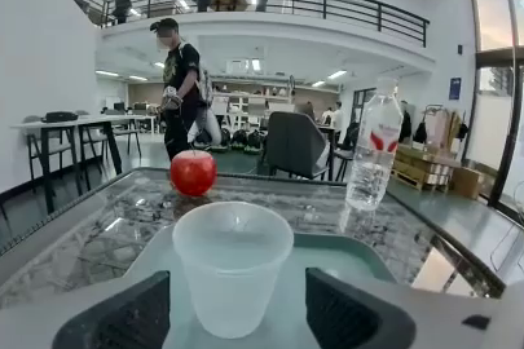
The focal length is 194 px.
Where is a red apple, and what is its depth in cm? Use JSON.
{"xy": [193, 172], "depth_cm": 30.2}
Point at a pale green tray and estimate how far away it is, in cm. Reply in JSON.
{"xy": [366, 257], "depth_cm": 19.0}
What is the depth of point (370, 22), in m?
2.958
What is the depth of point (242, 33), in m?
3.260
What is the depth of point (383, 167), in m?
0.275
